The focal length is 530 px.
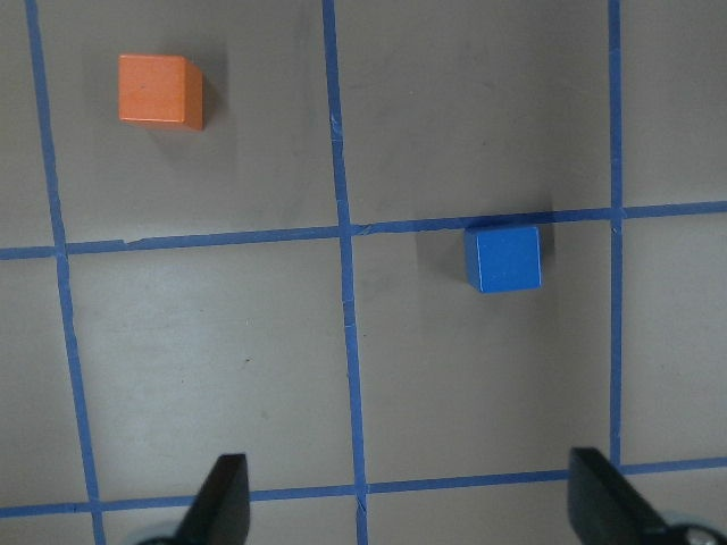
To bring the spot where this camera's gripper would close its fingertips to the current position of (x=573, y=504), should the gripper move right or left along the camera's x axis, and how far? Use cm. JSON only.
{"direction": "right", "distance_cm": 4.4}

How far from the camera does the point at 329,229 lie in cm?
45.6

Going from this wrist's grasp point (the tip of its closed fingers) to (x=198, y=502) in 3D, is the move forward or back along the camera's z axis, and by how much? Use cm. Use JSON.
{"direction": "back", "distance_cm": 4.1}

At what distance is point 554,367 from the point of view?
1.560 ft

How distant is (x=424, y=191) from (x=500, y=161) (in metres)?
0.069

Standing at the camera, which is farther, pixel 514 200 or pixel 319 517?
pixel 319 517

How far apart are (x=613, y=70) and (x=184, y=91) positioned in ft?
1.145

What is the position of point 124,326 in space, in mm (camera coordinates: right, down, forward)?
(-211, 47, 463)

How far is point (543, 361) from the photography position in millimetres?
475

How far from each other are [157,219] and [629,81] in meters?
0.417

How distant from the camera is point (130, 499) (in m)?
0.483

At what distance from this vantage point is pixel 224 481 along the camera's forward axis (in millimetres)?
128

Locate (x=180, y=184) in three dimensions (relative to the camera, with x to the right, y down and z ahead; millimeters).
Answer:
(-157, -75, 448)

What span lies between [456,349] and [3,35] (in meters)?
0.462

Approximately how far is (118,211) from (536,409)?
40.7 cm

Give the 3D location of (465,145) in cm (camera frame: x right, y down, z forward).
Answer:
(8.4, -10.8, 44.9)

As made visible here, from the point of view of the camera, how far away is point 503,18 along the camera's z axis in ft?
1.431

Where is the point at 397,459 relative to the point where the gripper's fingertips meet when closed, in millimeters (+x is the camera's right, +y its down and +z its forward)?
(17, 113, 324)

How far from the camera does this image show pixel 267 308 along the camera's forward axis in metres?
0.463

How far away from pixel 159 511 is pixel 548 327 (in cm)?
39.2

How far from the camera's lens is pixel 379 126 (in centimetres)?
44.5

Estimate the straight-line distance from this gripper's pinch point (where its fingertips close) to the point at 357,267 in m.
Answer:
0.307

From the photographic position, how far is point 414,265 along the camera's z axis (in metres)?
0.461

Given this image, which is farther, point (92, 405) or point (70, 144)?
point (92, 405)

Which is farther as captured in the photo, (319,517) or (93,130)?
(319,517)
